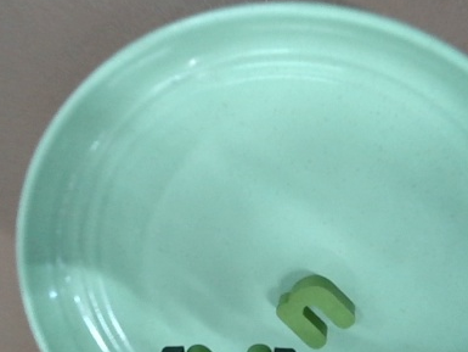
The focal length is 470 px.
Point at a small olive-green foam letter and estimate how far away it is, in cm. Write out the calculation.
Pixel: (314, 294)
Edge pixels: (295, 331), (338, 288)
Apparent span = √((338 - 295)² + (331 - 288)²) = 61 px
True span ≈ 2.4 cm
Depth = focal length × true span / apparent span = 470 × 2.4 / 61 = 18.5 cm
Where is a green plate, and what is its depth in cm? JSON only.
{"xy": [261, 146], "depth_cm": 16.7}
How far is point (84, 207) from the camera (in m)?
0.18
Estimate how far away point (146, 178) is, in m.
0.18
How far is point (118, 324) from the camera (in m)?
0.20
